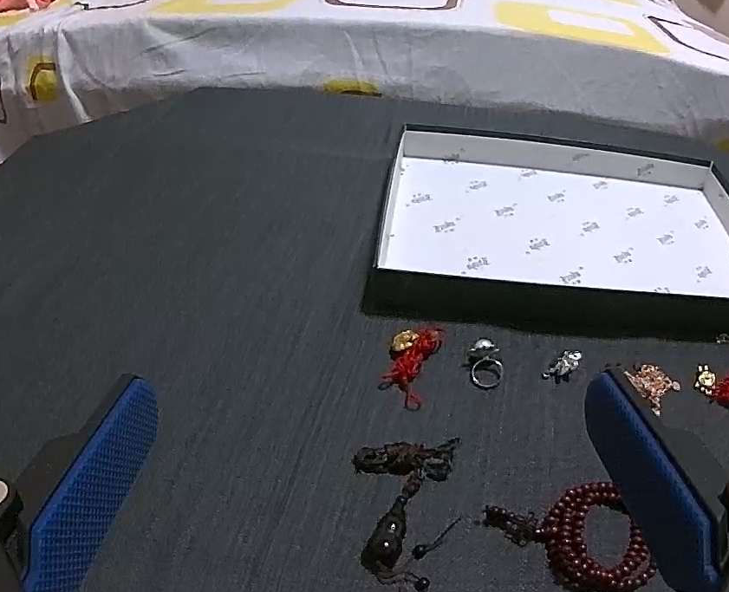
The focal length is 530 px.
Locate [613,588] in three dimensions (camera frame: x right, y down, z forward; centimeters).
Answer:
(12.0, 14.8, 21.3)

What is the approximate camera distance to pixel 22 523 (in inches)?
2.60

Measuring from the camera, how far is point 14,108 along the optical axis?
2.567 feet

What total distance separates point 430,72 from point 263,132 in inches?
9.79

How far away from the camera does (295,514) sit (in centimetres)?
25.3

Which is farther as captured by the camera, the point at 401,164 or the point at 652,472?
the point at 401,164

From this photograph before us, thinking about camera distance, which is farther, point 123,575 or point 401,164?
point 401,164

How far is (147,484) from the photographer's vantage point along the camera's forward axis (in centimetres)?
25.9

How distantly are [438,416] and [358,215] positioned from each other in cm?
20.1

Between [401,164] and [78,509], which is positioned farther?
[401,164]

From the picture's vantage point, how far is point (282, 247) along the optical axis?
405mm

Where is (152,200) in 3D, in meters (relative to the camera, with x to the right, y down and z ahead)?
(-0.195, -0.083, 0.453)

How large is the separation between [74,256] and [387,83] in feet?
1.522

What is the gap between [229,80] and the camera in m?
0.702

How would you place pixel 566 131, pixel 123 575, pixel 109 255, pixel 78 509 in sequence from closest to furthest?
1. pixel 78 509
2. pixel 123 575
3. pixel 109 255
4. pixel 566 131

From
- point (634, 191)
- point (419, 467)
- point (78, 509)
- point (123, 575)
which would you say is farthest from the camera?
point (634, 191)

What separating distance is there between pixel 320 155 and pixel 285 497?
355mm

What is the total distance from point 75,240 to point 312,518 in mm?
310

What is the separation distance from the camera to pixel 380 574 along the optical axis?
23.1 cm

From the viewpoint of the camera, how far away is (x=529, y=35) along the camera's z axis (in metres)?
0.610

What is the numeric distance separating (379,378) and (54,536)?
255 mm

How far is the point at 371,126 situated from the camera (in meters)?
0.575

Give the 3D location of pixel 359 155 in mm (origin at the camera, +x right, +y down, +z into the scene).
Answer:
(-5, -140, 518)
